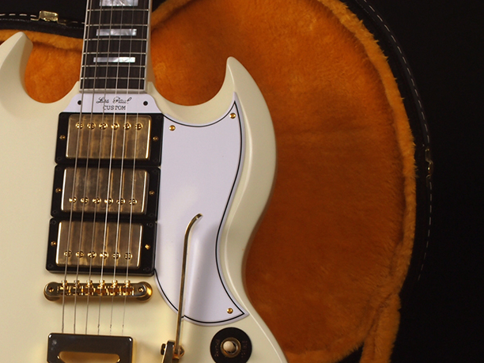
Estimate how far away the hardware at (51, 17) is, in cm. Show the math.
Edges: (31, 17), (67, 23)
Actual size ≈ 3.2 cm
Size in pixels = sqrt((67 - 31)^2 + (23 - 17)^2) = 36 px
Focal length ≈ 1490 px
Depth = focal length * actual size / size in pixels = 1490 * 3.2 / 36 = 132.4 cm
